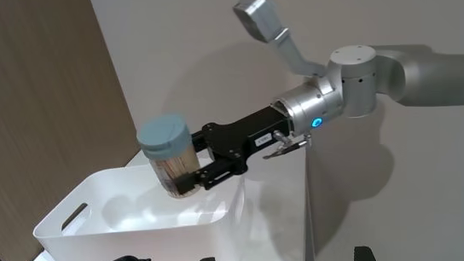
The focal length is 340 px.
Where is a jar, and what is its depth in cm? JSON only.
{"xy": [165, 140], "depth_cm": 32.1}
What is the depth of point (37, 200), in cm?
62.7
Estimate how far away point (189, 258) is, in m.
0.48
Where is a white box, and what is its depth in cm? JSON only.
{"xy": [129, 217], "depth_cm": 66.3}
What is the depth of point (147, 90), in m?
0.90
